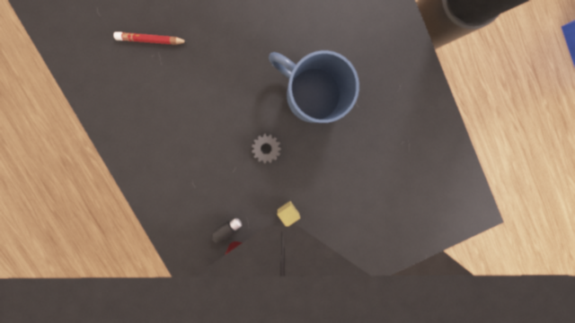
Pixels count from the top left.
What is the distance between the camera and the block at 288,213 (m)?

approximately 0.421 m

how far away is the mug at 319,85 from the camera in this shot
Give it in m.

approximately 0.417 m

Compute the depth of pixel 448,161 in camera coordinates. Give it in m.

approximately 0.441 m

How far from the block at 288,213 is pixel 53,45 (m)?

approximately 0.406 m

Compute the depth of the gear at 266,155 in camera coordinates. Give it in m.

approximately 0.422 m

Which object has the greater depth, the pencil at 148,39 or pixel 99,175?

pixel 99,175

